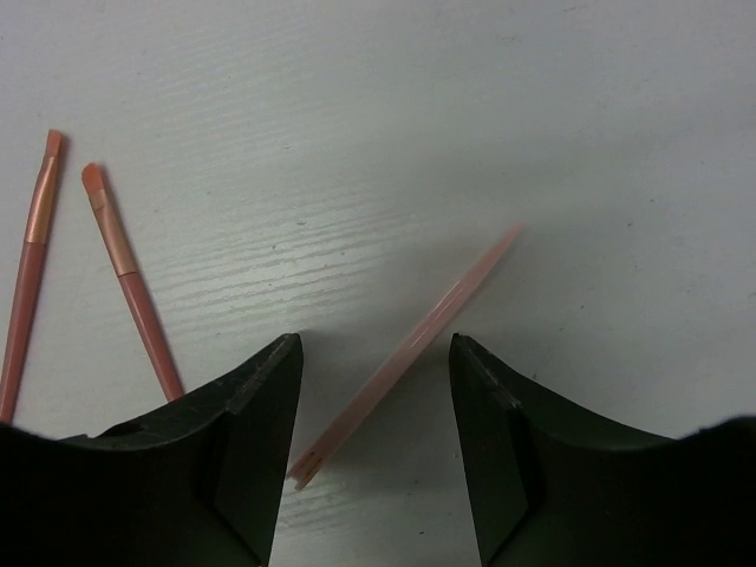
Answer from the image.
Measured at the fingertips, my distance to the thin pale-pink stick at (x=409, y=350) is 1.2 cm.
